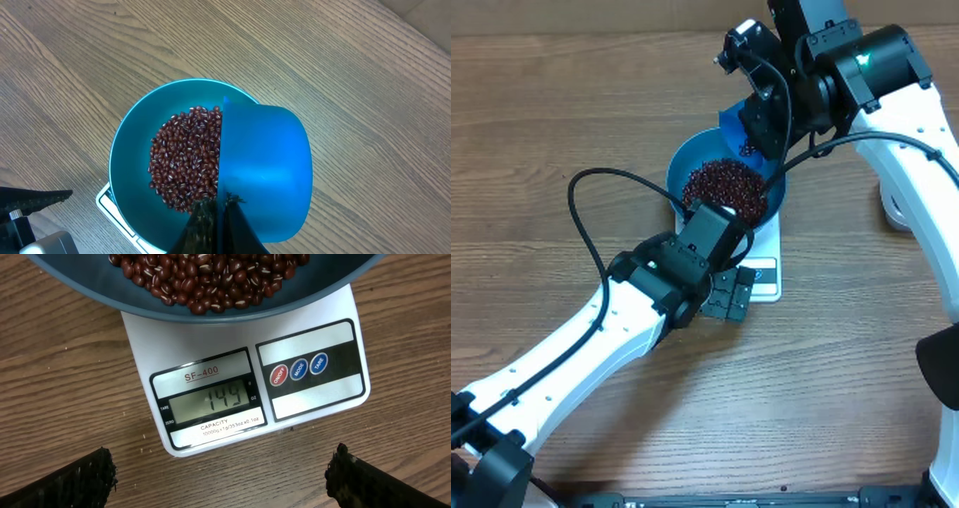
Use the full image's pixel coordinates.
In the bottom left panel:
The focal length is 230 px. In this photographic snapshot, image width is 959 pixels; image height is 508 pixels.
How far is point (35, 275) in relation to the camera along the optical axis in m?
0.168

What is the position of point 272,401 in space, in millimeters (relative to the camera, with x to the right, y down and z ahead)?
(32, 13, 159)

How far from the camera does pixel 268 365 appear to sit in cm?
15.5

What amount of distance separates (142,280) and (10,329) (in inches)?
4.88

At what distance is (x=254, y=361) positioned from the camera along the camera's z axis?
154mm

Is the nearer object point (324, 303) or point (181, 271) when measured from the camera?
point (181, 271)

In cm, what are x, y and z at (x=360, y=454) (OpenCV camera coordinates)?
(10.6, 5.7, 17.9)

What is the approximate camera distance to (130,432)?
0.172 meters

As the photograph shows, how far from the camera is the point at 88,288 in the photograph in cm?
7.1

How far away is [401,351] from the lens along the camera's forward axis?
0.585ft

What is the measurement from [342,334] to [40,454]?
0.236m

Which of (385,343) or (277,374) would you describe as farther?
(385,343)

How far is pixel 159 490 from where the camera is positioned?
0.572ft

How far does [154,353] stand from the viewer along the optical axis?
150 millimetres

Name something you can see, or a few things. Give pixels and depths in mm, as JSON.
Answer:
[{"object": "wooden bench", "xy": [63, 381], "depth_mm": 170}, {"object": "beans", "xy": [204, 282], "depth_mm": 122}, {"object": "grey display", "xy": [211, 401], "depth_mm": 156}, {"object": "scale", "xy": [317, 406], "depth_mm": 162}, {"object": "bowl", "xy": [85, 289], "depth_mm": 70}]

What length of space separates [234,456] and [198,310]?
11.2cm

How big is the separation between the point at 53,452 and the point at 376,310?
0.887 ft

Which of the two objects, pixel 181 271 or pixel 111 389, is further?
pixel 111 389
